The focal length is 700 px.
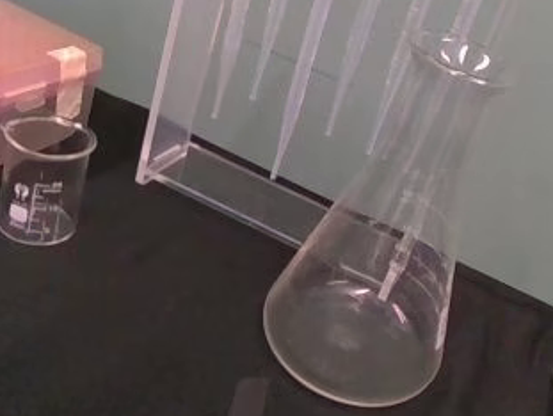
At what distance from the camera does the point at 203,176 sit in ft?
1.36

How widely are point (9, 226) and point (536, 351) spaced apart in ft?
0.89

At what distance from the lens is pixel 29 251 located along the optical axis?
339 millimetres

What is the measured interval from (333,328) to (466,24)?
0.501 ft

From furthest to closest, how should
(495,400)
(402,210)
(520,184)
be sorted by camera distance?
(520,184) > (495,400) > (402,210)

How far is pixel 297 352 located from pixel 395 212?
0.08 meters

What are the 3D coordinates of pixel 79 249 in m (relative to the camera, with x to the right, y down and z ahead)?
(-0.092, 0.019, 0.348)

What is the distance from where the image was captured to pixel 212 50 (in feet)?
1.36

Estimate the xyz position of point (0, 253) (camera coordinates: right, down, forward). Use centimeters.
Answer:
(-12.2, 1.9, 33.4)

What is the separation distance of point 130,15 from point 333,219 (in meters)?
0.53

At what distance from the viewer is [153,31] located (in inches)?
29.57

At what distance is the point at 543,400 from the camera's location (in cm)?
33.8

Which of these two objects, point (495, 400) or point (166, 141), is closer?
point (495, 400)

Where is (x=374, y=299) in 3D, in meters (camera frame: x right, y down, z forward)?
(0.045, 0.041, 0.317)

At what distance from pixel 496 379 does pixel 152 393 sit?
0.544 ft

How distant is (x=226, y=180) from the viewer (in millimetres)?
417

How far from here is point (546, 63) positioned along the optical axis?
58.0 cm

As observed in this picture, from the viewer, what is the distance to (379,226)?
0.29m

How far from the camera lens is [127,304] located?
0.33 metres

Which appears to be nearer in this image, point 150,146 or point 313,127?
point 150,146

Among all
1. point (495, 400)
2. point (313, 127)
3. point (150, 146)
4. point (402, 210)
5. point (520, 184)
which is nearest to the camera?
point (402, 210)

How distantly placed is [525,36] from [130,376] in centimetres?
45.0
